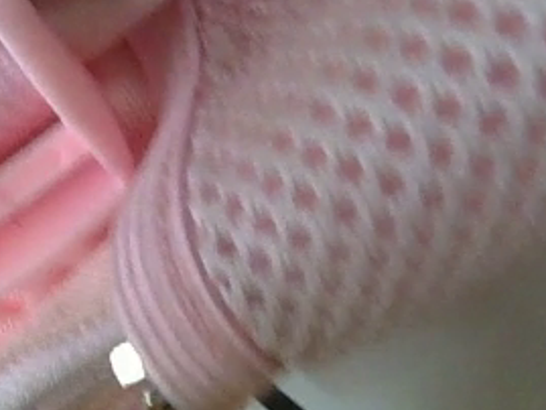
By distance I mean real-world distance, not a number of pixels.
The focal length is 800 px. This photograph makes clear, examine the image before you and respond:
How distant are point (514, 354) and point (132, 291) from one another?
59 millimetres

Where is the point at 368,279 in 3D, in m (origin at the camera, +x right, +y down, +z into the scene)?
(0.008, 0.006, 0.070)

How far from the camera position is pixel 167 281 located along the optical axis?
7.1 cm

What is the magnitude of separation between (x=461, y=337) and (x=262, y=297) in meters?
0.05

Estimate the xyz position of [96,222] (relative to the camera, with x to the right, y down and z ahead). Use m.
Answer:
(-0.019, 0.002, 0.085)

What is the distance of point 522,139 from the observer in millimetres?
69

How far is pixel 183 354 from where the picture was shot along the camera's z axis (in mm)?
70

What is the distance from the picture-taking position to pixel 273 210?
68mm

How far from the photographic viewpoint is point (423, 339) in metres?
0.12

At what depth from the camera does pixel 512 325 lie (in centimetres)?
11.1

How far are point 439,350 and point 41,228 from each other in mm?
60

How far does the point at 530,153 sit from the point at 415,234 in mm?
12

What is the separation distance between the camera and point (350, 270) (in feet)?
0.23

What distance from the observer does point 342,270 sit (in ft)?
0.23

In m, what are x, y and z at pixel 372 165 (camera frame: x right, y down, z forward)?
(0.008, -0.003, 0.067)

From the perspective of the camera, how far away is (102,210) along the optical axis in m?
0.08
